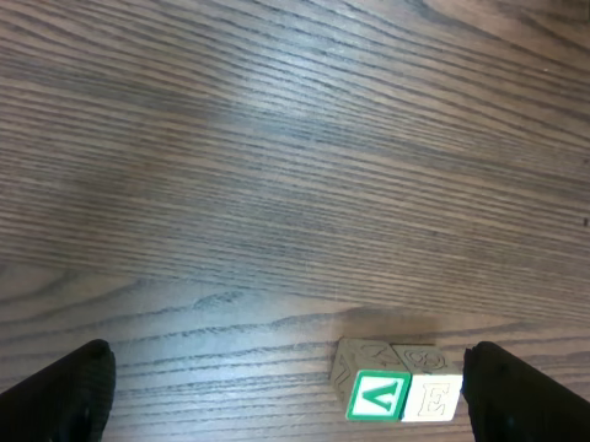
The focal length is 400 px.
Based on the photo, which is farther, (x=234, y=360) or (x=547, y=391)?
(x=234, y=360)

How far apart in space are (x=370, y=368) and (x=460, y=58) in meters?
0.161

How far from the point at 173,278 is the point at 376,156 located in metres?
0.119

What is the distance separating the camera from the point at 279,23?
0.177 meters

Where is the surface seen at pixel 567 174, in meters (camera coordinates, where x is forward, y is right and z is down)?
(0.226, 0.154, -0.026)

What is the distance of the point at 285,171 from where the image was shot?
19.6cm

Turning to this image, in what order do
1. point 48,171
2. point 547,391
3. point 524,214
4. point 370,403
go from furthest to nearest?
point 524,214, point 370,403, point 48,171, point 547,391

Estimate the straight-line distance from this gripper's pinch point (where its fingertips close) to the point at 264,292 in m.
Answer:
0.116

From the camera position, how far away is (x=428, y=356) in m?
0.224

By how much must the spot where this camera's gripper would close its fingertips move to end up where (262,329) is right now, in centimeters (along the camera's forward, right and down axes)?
(12.1, -1.5, 2.5)

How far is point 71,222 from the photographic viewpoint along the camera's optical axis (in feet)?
0.599

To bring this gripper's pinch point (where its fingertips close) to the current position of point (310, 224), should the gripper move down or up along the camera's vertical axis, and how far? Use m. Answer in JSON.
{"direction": "up", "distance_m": 0.032}

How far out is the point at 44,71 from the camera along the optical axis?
165 mm

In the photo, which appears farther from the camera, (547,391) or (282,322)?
(282,322)

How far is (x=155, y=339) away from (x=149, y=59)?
0.137 m

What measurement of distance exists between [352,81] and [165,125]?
0.090 metres

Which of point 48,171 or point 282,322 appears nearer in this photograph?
point 48,171

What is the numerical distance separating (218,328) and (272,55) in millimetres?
139

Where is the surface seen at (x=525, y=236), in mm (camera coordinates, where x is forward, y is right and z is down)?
(232, 133, 9)

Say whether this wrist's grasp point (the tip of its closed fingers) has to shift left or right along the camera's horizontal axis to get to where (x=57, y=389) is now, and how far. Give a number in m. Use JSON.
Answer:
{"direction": "left", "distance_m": 0.041}

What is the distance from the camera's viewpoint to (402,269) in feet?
0.730

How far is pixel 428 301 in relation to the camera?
23.1cm

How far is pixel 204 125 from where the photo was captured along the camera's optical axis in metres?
0.183

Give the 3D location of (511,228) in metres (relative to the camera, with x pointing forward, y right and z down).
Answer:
(0.229, 0.124, 0.005)

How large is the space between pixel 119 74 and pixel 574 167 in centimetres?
24.2

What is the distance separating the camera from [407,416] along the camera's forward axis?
212mm

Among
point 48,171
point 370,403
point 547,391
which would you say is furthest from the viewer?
point 370,403
